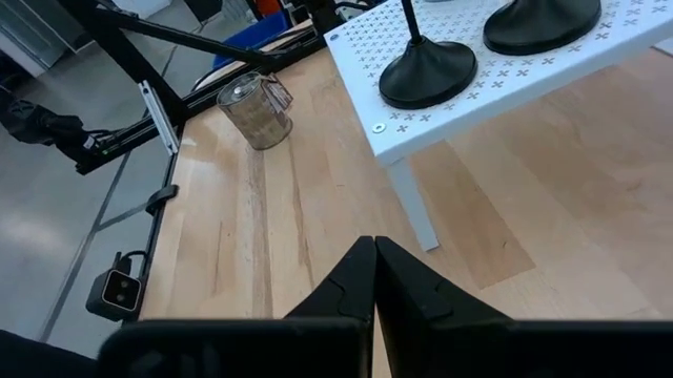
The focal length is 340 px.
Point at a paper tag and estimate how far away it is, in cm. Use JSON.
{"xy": [277, 92], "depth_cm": 49.7}
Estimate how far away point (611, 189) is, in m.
0.279
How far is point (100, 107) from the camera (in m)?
3.565
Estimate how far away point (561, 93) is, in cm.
36.3
